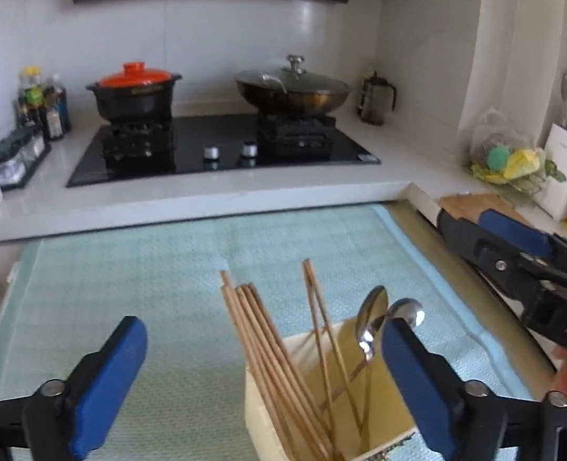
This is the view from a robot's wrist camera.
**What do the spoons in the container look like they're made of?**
They appear to be made of shiny metal, probably stainless steel.

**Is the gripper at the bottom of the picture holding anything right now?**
No, its blue-padded fingers are open and don't appear to be gripping anything.

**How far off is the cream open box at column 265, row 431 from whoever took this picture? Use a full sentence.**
The cream open box at column 265, row 431 is at a depth of 9.1 in.

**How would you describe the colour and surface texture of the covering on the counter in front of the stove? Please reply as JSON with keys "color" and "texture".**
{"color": "pale blue-green", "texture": "fine woven-looking"}

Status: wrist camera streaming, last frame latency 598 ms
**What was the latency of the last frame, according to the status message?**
The last frame latency was 598 ms.

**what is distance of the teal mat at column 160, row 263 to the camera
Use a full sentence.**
As far as I can tell, the teal mat at column 160, row 263 is 20.3 in from the camera.

